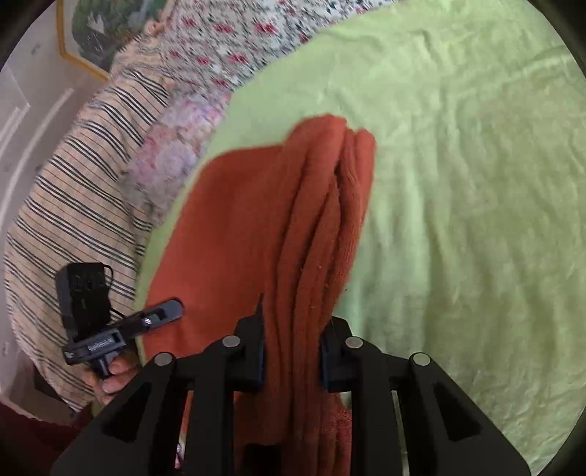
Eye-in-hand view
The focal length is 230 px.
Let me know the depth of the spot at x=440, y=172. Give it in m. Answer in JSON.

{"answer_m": 0.122}

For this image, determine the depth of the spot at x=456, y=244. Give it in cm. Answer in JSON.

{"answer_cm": 9.9}

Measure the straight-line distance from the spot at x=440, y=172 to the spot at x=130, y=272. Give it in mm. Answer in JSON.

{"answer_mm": 684}

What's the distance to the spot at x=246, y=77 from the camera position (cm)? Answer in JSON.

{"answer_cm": 48.7}

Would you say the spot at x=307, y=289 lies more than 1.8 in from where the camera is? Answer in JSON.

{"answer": true}

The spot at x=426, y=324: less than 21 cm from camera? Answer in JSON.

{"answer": true}

